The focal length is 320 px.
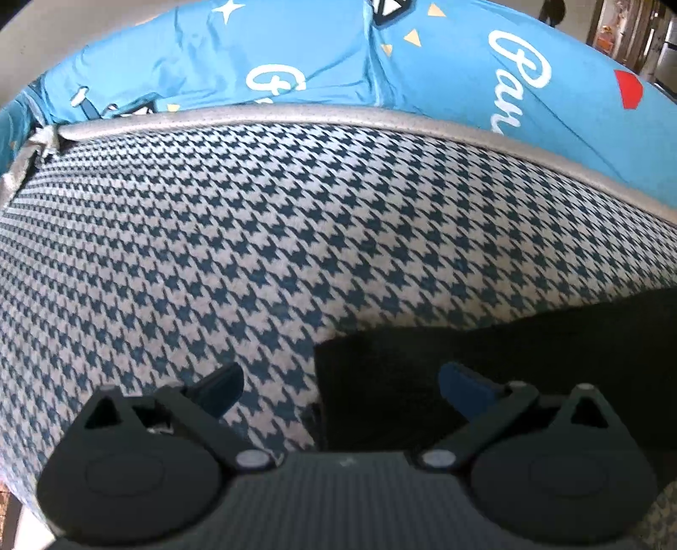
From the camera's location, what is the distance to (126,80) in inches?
11.25

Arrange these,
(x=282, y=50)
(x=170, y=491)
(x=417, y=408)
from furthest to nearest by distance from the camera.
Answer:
(x=282, y=50) > (x=417, y=408) > (x=170, y=491)

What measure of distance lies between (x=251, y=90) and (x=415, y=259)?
279mm

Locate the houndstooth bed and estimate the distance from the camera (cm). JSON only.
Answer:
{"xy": [254, 233], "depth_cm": 23.6}

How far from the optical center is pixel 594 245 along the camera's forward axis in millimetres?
232

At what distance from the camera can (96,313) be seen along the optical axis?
0.20 meters

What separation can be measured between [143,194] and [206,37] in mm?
204

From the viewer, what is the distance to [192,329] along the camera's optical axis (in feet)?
0.65

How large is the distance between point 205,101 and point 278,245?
10.13 inches

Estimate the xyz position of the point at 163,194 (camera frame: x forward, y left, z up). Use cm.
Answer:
(26.2, 17.9, 9.5)

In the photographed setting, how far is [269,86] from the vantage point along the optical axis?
0.982ft

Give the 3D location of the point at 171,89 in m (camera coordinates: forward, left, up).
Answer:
(0.304, 0.230, 0.266)

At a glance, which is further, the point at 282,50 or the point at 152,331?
the point at 282,50

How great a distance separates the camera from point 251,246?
23.1 centimetres

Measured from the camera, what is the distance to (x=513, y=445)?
2.43 inches

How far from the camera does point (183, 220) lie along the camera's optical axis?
245 mm

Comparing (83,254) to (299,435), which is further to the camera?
(83,254)

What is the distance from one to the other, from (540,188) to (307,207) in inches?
9.17
